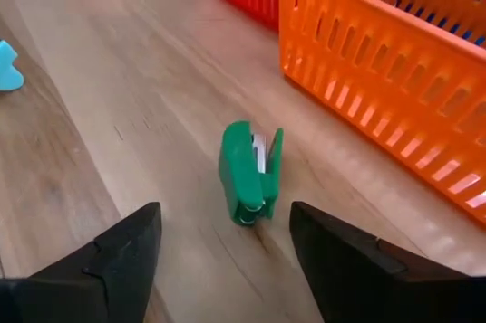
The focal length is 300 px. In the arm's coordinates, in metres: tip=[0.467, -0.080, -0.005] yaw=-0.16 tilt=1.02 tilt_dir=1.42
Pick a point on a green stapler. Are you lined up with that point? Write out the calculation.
Green stapler: pixel (250, 172)
Going straight down, the gripper lands at: (230, 213)
Error right in the image ≈ 0.007 m
Error up in the image ≈ 0.010 m
Image right, in the arm's axes = (cos(yaw), sin(yaw)) = (cos(-0.16), sin(-0.16)) = (0.987, -0.159)
Image up, in the arm's axes = (-sin(yaw), cos(yaw)) = (0.159, 0.987)
Move = error right × image right + error up × image up = 0.007 × (0.987, -0.159) + 0.010 × (0.159, 0.987) = (0.008, 0.009) m
New position = tip + move = (0.467, -0.080) + (0.008, 0.009) = (0.475, -0.071) m
Distance to move = √(0.008² + 0.009²) = 0.012 m
Lined up (within 0.02 m)? 0.012 < 0.02, so yes
